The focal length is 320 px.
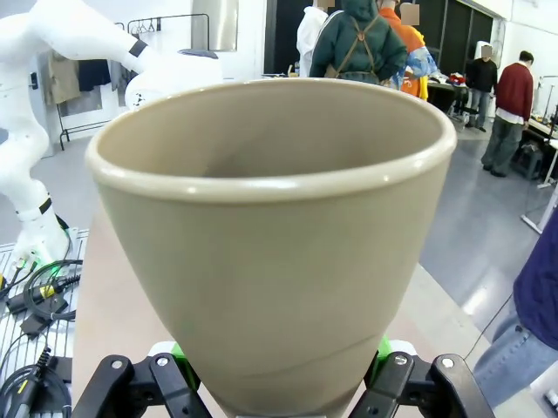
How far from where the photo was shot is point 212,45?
3.418 meters

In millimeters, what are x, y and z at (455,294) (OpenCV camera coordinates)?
(1060, 454, 1675)

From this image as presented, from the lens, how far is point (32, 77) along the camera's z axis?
2462mm

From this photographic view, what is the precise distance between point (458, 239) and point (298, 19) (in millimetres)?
3387

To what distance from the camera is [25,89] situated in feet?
1.766

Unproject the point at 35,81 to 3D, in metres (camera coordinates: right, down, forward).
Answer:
(-2.703, -1.529, 2.495)

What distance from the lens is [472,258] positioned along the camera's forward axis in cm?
195.5

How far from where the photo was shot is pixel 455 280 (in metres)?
1.771

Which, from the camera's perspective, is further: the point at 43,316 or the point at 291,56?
the point at 291,56

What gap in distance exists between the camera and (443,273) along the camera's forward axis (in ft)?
5.990

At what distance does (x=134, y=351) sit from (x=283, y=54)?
4175 millimetres

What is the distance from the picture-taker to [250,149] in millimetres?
115

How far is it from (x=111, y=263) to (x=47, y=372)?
29.3 centimetres

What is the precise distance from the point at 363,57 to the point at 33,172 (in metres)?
3.421

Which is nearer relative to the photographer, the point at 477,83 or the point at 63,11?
the point at 63,11

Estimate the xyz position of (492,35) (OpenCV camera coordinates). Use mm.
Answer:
(4167, -3625, 4432)

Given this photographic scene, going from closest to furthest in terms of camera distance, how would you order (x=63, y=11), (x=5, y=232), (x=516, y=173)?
1. (x=63, y=11)
2. (x=5, y=232)
3. (x=516, y=173)

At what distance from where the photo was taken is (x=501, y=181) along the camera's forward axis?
119.47 inches

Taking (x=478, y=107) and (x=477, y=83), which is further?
(x=478, y=107)

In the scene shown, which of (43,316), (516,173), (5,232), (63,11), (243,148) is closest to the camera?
(243,148)

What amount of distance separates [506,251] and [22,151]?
9.292 ft

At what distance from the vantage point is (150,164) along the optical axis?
0.305 feet

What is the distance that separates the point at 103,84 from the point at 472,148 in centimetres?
488.7
